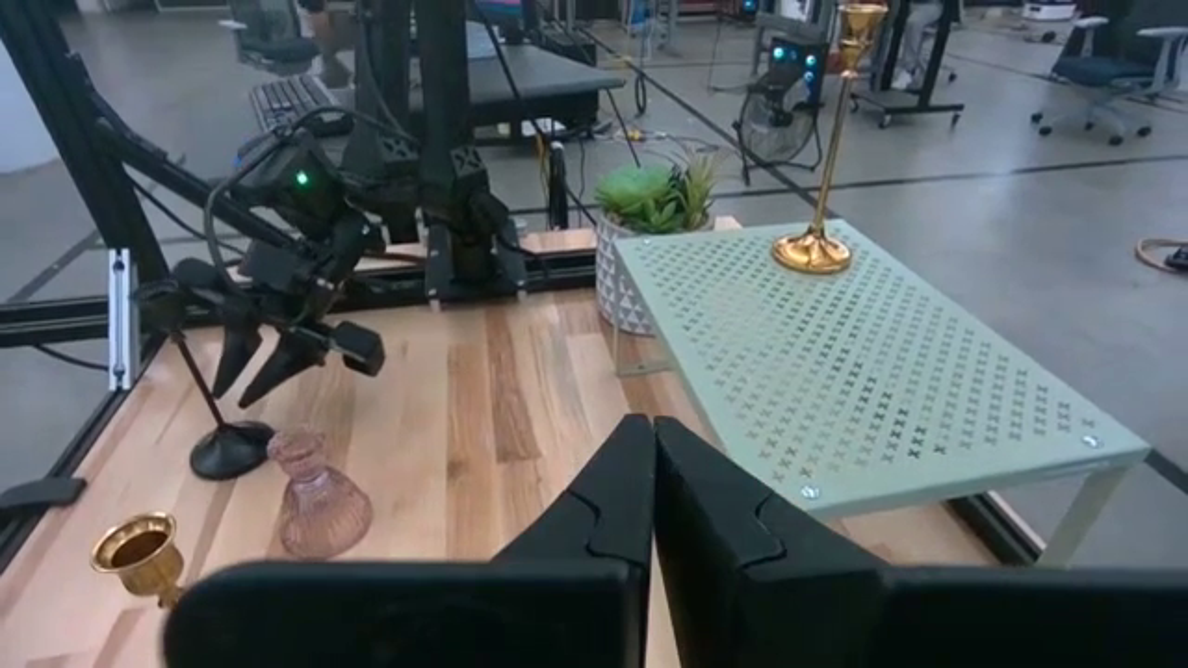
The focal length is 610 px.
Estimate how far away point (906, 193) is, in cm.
315.6
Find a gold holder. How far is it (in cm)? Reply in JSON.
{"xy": [134, 553], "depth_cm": 28.0}
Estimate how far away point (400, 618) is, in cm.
3.5
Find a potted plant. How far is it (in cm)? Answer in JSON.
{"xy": [654, 195], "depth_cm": 63.5}
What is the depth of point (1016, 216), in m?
2.93
